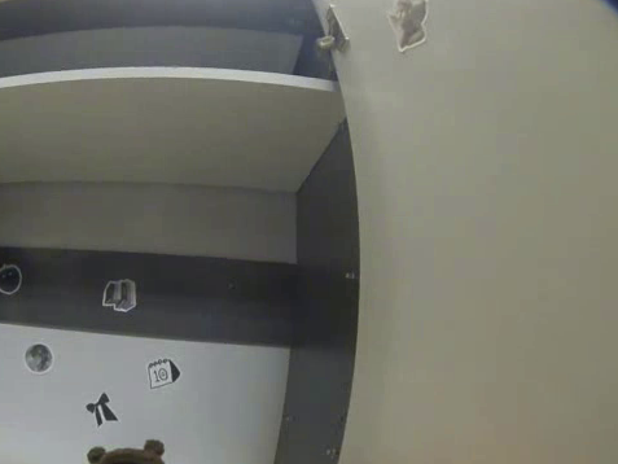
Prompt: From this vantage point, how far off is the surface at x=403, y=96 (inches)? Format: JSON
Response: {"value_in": 9.5}

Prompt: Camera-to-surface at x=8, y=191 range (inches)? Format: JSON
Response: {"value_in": 18.8}

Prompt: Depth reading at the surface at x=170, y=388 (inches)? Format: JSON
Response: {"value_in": 17.9}

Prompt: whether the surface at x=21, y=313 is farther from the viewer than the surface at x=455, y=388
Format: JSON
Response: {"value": true}

